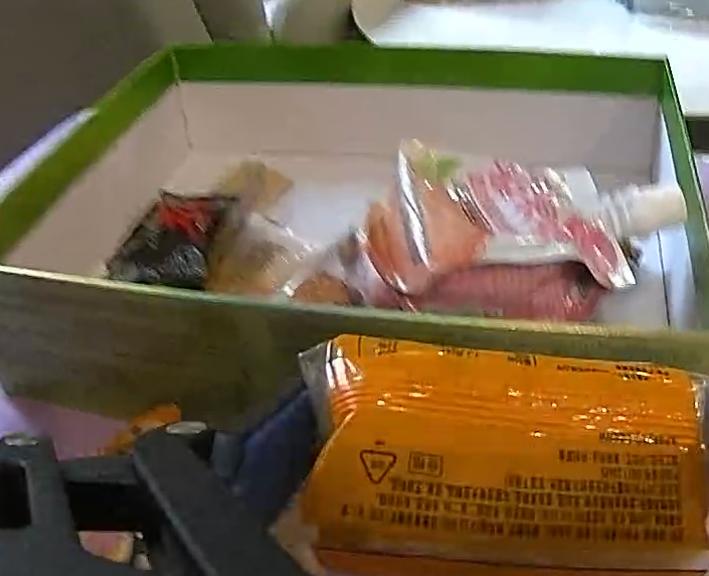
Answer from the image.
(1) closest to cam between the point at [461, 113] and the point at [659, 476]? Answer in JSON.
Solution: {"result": "point at [659, 476]"}
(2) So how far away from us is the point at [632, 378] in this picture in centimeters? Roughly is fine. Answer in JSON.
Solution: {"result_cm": 12}
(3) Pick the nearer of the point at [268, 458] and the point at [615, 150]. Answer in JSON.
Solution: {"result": "point at [268, 458]"}
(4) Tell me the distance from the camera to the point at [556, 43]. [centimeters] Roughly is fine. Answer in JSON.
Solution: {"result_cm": 77}
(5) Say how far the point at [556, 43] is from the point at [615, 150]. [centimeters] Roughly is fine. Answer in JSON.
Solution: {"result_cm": 46}
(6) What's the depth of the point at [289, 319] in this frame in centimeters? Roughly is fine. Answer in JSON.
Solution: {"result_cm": 22}
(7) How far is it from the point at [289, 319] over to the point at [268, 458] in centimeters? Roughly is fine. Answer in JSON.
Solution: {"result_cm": 10}
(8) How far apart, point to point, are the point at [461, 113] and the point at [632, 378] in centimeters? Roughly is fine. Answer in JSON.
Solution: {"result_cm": 28}
